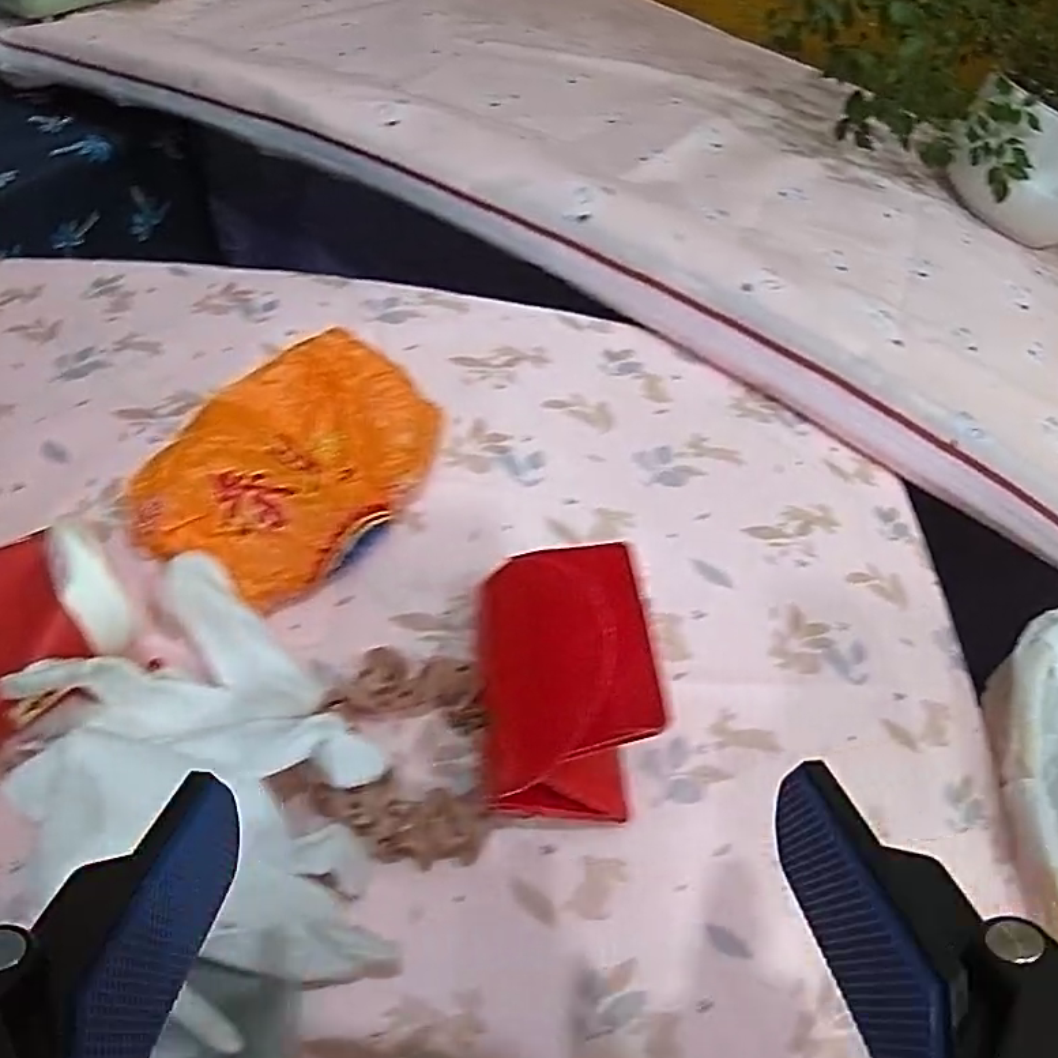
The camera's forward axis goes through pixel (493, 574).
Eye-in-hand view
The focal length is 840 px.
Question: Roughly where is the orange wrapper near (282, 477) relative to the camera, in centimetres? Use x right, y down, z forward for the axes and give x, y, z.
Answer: -8.3, -2.7, 31.1

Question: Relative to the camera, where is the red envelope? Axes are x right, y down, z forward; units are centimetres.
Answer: 1.9, 2.6, 26.3

